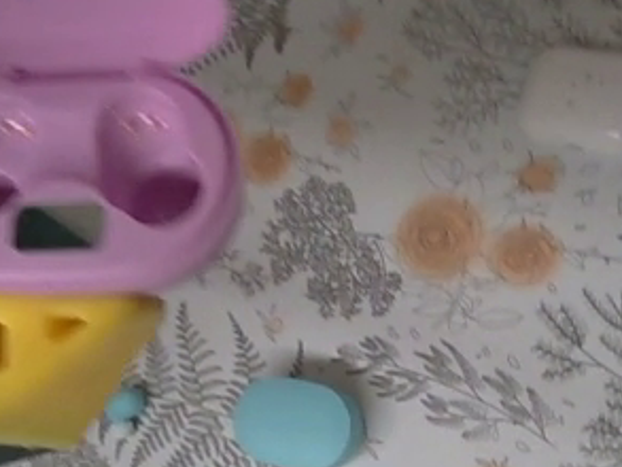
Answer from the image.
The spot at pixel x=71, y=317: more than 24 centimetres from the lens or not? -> no
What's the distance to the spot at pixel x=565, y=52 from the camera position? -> The camera is 37.4 centimetres from the spot at pixel x=565, y=52.
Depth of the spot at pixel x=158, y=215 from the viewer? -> The spot at pixel x=158, y=215 sits about 14.3 centimetres away.
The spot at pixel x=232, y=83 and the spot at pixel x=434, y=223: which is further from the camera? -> The farther one is the spot at pixel x=232, y=83.
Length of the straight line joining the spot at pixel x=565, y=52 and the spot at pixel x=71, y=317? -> Approximately 29.6 centimetres.
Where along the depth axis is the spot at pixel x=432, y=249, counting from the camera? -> Depth: 39.3 centimetres.
